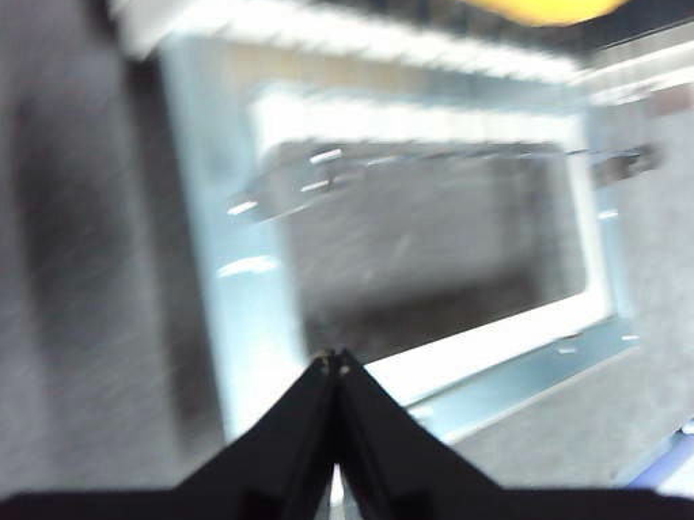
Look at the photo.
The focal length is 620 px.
[INFO] the spot at pixel (60, 14) depth estimate: 21.2 cm.
[INFO] the spot at pixel (131, 198) depth estimate: 22.3 cm.
[INFO] estimated depth of the spot at pixel (256, 201): 23.7 cm.
[INFO] the spot at pixel (53, 14) camera depth: 21.1 cm.
[INFO] farthest of the spot at pixel (140, 16) and the spot at pixel (139, 388): The spot at pixel (139, 388).
[INFO] dist the spot at pixel (72, 277) to the spot at pixel (53, 14): 9.2 cm.
[INFO] the spot at pixel (139, 388)–the spot at pixel (140, 16) distance: 12.4 cm.
